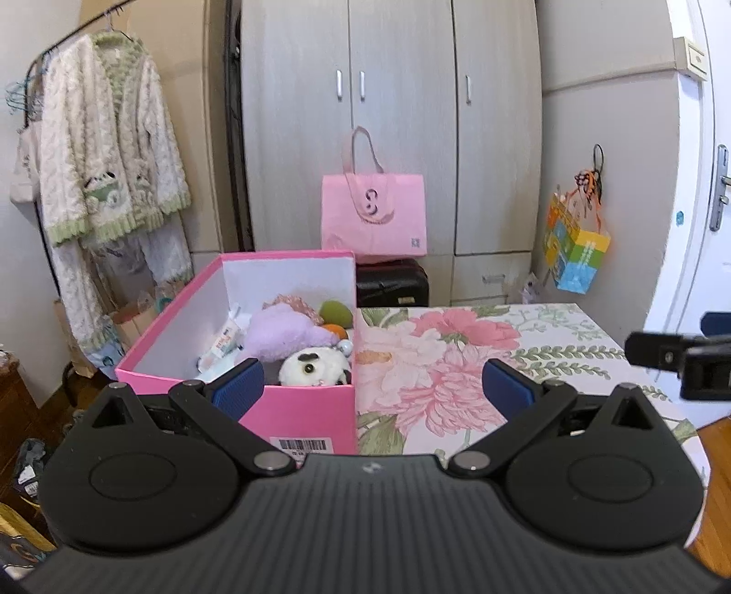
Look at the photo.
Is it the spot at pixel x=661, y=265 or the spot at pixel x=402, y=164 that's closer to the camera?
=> spot at pixel x=661, y=265
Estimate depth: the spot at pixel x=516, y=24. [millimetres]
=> 876
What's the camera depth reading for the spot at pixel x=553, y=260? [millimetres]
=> 935
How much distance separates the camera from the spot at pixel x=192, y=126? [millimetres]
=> 1014
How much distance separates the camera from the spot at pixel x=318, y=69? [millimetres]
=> 912
